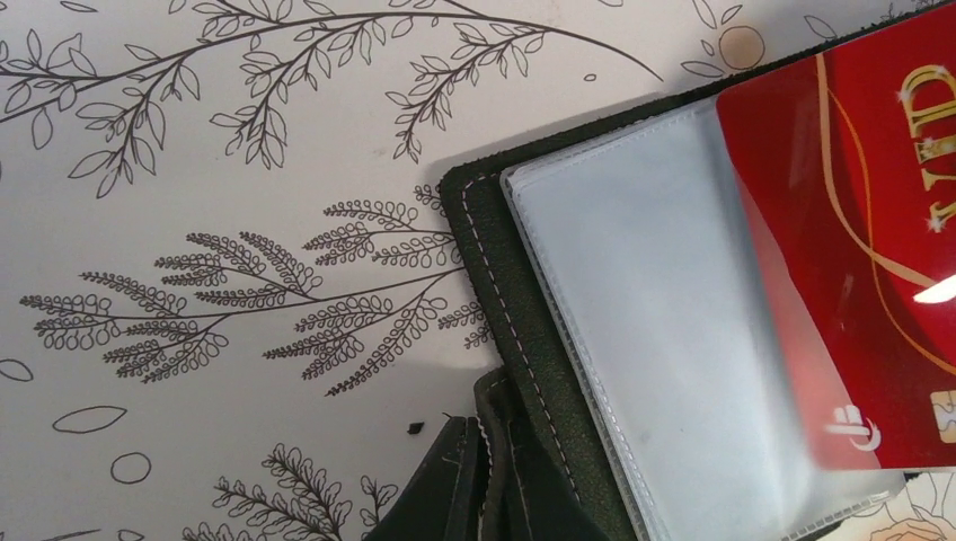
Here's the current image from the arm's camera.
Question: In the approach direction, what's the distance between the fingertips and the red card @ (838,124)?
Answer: 0.9 inches

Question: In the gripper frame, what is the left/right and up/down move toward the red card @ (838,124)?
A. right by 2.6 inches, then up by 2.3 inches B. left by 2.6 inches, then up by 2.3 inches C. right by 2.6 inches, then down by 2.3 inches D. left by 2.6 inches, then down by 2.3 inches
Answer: A. right by 2.6 inches, then up by 2.3 inches

